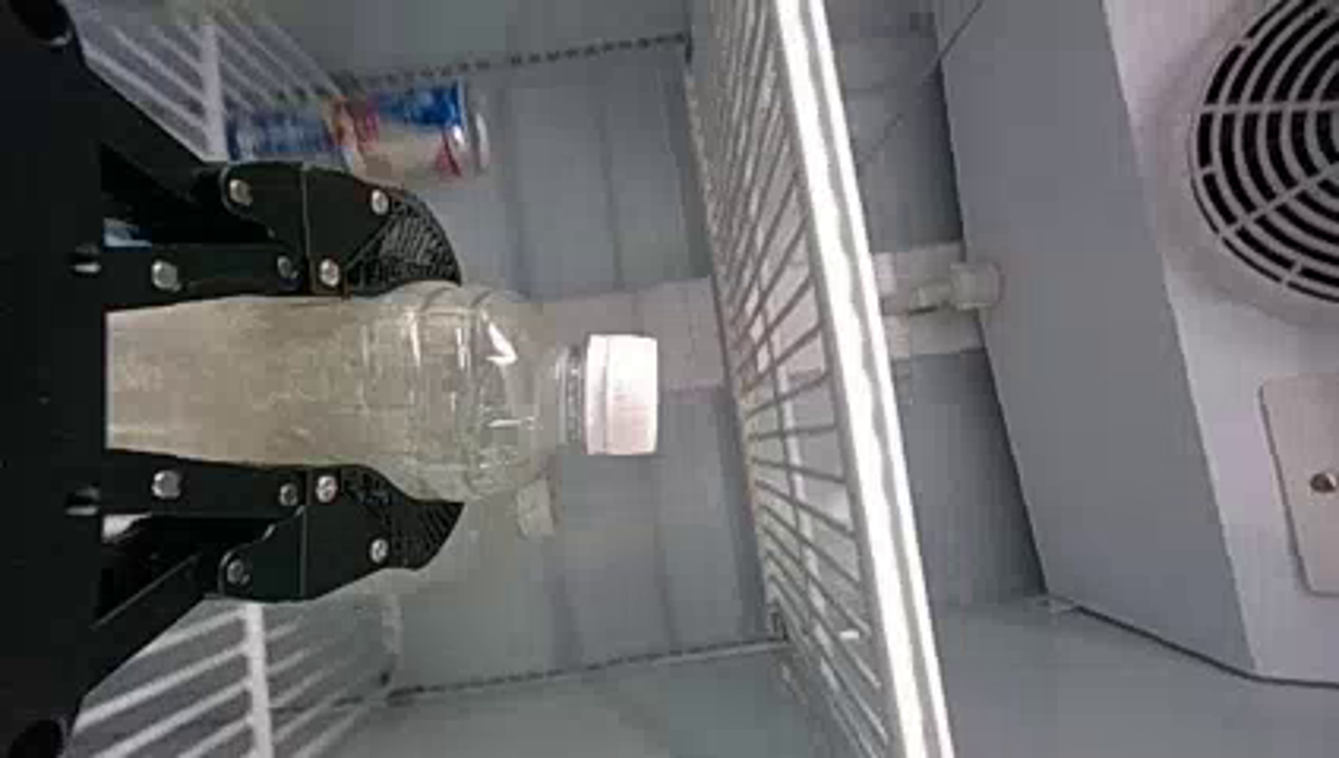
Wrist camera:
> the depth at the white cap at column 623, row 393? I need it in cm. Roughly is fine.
16cm.
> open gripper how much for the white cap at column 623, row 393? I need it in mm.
17mm.
